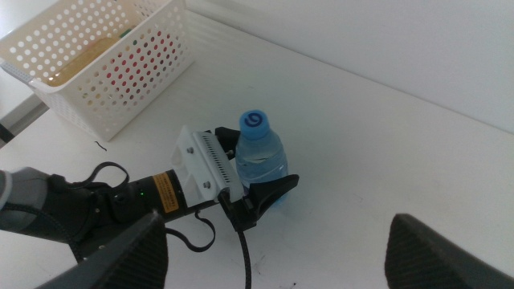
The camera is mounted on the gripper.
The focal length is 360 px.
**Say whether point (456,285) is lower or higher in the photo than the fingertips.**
lower

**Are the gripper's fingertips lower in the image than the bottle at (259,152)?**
yes

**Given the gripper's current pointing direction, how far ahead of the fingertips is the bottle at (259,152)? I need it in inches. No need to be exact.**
11

